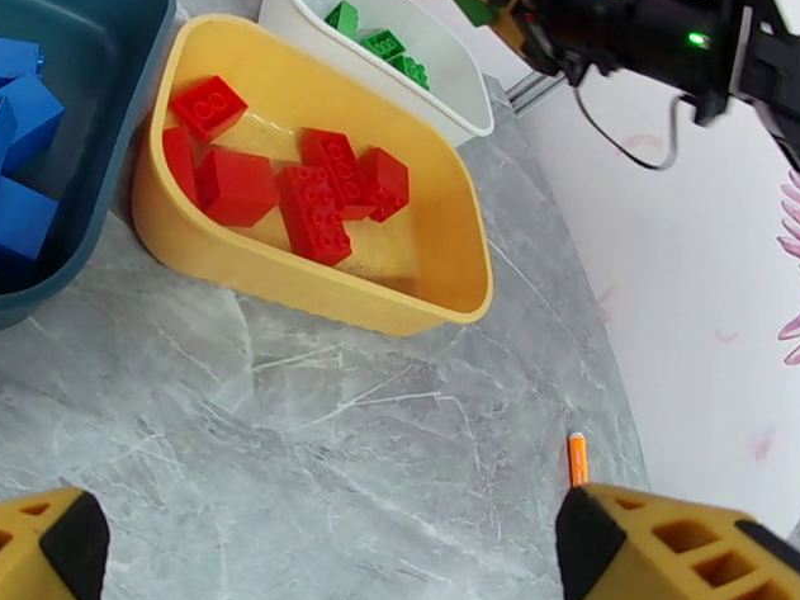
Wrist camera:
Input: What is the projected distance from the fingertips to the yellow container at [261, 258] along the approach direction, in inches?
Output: Approximately 6.0 in.
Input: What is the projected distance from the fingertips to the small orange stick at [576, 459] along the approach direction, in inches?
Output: Approximately 9.7 in.
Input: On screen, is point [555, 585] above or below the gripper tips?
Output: Point [555, 585] appears below the gripper tips in the picture.
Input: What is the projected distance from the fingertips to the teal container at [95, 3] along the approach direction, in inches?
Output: Approximately 10.9 in.
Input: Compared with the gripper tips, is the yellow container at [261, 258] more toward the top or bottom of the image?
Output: The yellow container at [261, 258] is nearer the top of the image than the gripper tips.
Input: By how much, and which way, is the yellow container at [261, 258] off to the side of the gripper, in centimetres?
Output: Estimate: 3.4 cm to the left.
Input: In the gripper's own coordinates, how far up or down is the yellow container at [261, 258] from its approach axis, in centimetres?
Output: In the gripper's own frame, the vertical correction needed to align with the yellow container at [261, 258] is 2.3 cm down.
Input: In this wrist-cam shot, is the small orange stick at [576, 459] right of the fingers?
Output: yes
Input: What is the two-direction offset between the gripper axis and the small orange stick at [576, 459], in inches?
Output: The gripper should go 9.0 in to the right and 11.3 in down.
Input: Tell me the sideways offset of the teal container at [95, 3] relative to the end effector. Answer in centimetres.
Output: Probably 15.7 cm to the left.
